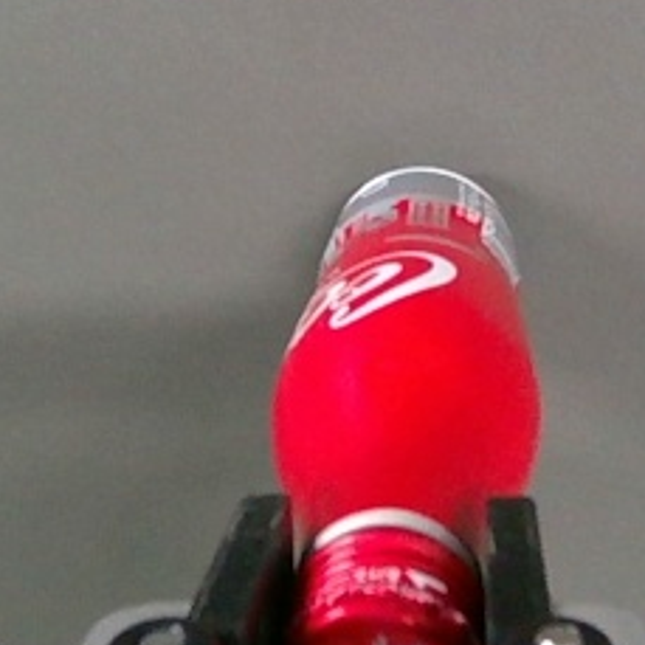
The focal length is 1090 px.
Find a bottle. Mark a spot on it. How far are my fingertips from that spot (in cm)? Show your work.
Where the fingertips would meet: at (372, 557), depth ≈ 15.5 cm
Bottle: at (406, 406), depth ≈ 17.6 cm
Ahead = object depth - fingertip depth = 17.6 - 15.5 = 2.1 cm
Right of the fingertips ≈ 0.4 cm
Down from the fingertips ≈ -1.7 cm
Straight-line distance = sqrt(ahead^2 + right^2 + down^2) = sqrt(2.1^2 + 0.4^2 + (-1.7)^2) = 2.7 cm
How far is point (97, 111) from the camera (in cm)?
32.3
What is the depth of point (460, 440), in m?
0.174
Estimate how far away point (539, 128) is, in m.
0.326
